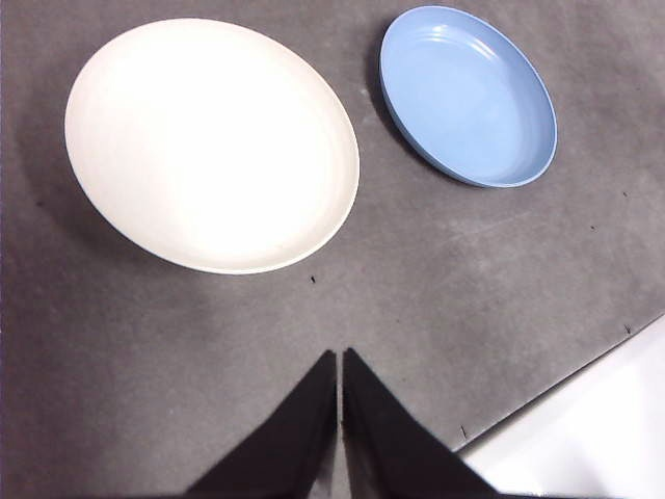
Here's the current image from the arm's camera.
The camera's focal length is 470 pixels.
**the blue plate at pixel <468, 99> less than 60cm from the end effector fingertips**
yes

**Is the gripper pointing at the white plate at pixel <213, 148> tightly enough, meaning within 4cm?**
no

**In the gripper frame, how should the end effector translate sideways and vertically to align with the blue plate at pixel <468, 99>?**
right by 12.9cm and up by 4.6cm

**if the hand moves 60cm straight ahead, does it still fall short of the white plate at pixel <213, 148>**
no

